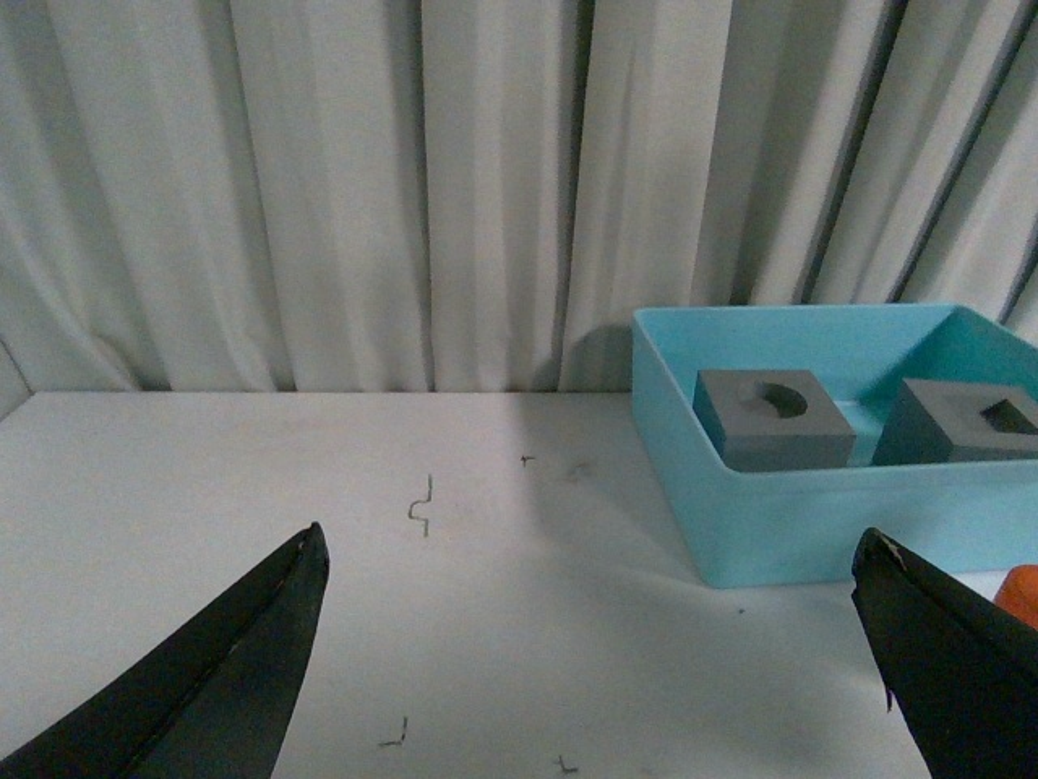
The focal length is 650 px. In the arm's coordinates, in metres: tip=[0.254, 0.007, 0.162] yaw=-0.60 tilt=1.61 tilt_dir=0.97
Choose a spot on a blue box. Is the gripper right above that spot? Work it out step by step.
Blue box: at (763, 534)
Where the gripper would land: below the image
Offset right in the image: about 0.150 m
Offset up in the image: about 0.236 m
Image right, in the arm's axes = (cos(yaw), sin(yaw)) = (cos(-0.60), sin(-0.60)) = (0.825, -0.565)
Image up, in the arm's axes = (-sin(yaw), cos(yaw)) = (0.565, 0.825)
Move = offset right * image right + offset up * image up = 0.150 * (0.825, -0.565) + 0.236 * (0.565, 0.825) = (0.257, 0.110) m
New position = tip + move = (0.254, 0.007) + (0.257, 0.110) = (0.511, 0.117) m
Length of the move = sqrt(0.257^2 + 0.110^2) = 0.280 m
Lined up (within 0.02 m)? 0.280 >= 0.02, so no
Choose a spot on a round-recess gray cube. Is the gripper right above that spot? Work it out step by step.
Round-recess gray cube: at (780, 448)
Where the gripper would land: below the image
Offset right in the image: about 0.169 m
Offset up in the image: about 0.281 m
Image right, in the arm's axes = (cos(yaw), sin(yaw)) = (cos(-0.60), sin(-0.60)) = (0.825, -0.565)
Image up, in the arm's axes = (-sin(yaw), cos(yaw)) = (0.565, 0.825)
Move = offset right * image right + offset up * image up = 0.169 * (0.825, -0.565) + 0.281 * (0.565, 0.825) = (0.298, 0.136) m
New position = tip + move = (0.254, 0.007) + (0.298, 0.136) = (0.552, 0.143) m
Length of the move = sqrt(0.298^2 + 0.136^2) = 0.328 m
Lined up (within 0.02 m)? 0.328 >= 0.02, so no
